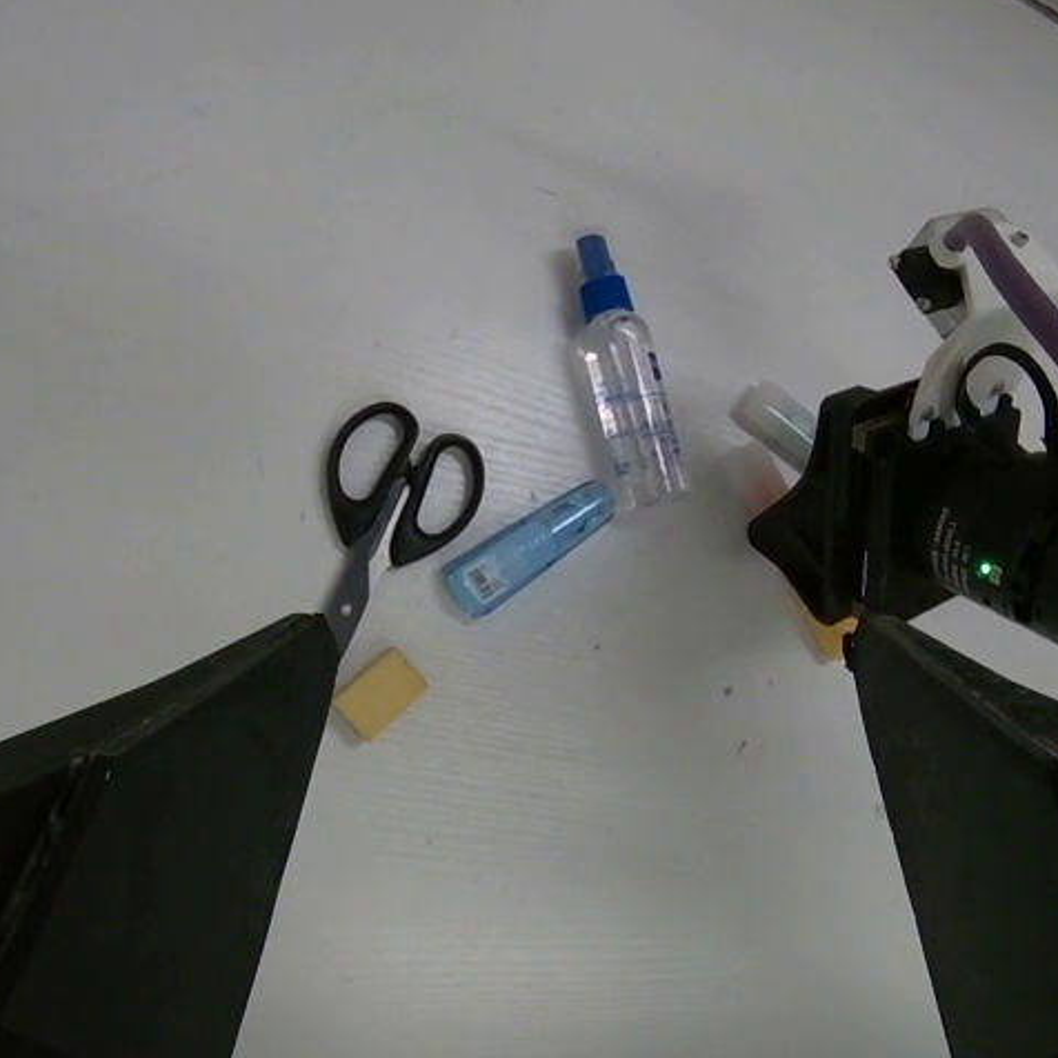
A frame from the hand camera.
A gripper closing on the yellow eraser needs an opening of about twenty-three millimetres.
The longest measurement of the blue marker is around eighty-six millimetres.
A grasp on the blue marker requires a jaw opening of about twenty-four millimetres.
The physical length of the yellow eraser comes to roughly thirty-three millimetres.
